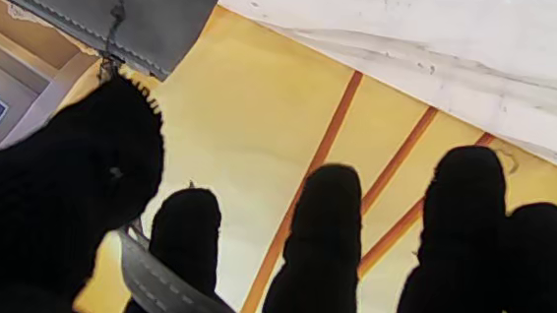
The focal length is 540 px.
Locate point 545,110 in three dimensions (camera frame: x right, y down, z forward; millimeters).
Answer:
(216, -37, 451)

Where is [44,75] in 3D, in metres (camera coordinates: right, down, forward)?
(-0.306, -0.106, 0.680)

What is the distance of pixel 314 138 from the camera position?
0.598m

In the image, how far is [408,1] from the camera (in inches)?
16.02

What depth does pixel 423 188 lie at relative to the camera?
561 mm

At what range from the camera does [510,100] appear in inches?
18.51

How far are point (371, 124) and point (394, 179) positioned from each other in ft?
0.226

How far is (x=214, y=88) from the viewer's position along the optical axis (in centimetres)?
64.0

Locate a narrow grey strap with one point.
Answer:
[171, 292]

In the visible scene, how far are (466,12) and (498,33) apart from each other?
0.089ft

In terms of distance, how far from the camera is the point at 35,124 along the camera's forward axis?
655mm

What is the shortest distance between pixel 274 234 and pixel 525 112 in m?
0.259

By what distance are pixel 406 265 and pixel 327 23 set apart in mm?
249

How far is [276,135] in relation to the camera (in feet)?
1.988

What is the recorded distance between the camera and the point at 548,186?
0.553 metres
